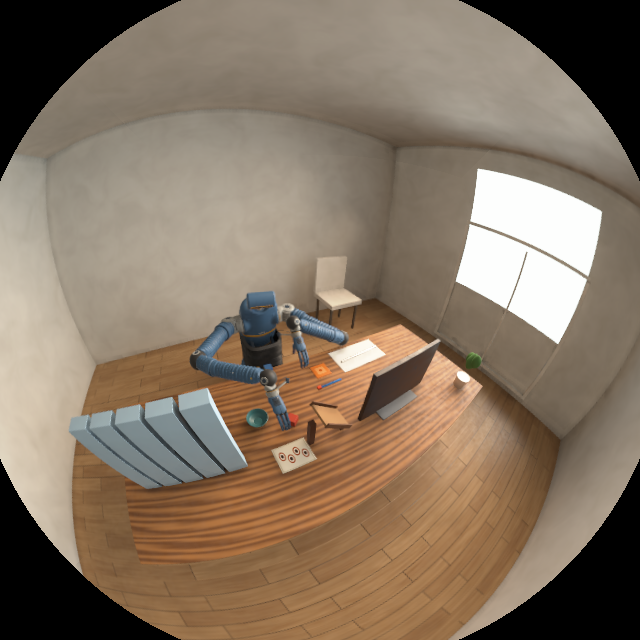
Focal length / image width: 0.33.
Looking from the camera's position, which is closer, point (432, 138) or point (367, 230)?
point (432, 138)

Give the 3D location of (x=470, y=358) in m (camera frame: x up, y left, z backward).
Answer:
(-0.262, -1.024, -1.159)

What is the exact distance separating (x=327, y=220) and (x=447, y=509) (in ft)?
11.845

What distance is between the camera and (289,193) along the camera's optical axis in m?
2.331

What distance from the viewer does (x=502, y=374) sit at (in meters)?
2.084

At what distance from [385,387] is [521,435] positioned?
236.6 cm

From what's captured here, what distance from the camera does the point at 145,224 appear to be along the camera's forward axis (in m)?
1.606

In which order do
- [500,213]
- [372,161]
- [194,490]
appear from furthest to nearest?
1. [372,161]
2. [500,213]
3. [194,490]

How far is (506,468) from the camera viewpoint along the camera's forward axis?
3.710 ft

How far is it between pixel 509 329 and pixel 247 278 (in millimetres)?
3562

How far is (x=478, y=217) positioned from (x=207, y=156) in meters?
3.319

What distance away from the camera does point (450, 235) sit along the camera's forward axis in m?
2.437

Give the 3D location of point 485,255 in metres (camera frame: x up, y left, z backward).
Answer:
(0.816, -2.094, -1.995)

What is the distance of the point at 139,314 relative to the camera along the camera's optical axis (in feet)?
6.613

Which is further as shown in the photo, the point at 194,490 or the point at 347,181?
the point at 347,181

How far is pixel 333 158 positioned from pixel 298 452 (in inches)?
127.27

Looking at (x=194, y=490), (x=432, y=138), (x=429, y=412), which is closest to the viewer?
(x=194, y=490)

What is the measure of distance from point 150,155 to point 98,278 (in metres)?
1.552

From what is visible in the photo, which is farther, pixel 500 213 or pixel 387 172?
pixel 387 172

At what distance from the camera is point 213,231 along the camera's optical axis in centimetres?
211.1

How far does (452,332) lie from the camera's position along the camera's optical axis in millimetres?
2784

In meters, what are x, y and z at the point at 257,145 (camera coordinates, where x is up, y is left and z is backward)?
(2.051, 0.734, -1.794)

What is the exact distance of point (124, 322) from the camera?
1.919m
